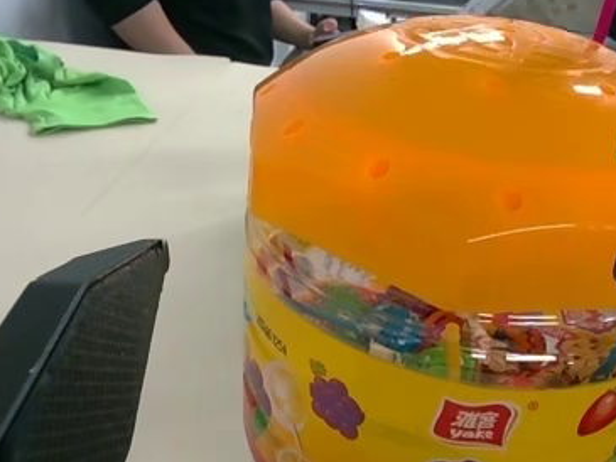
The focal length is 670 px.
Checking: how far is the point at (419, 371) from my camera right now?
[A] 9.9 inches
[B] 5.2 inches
B
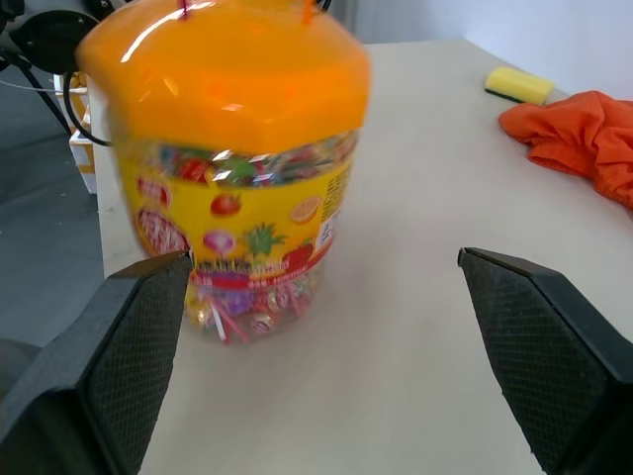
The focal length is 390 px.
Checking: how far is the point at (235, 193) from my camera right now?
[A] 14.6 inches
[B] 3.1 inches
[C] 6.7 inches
C
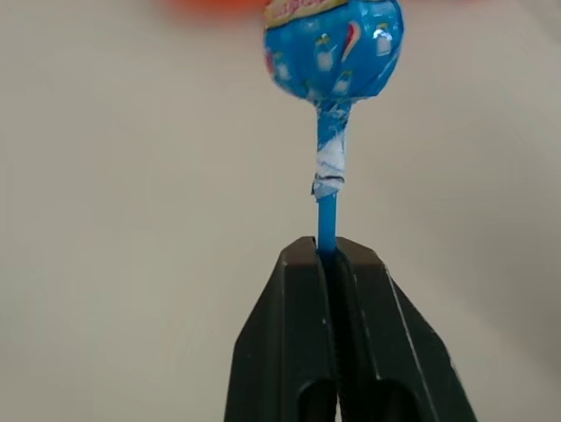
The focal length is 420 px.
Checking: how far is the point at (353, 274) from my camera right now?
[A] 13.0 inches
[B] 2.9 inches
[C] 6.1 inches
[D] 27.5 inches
B
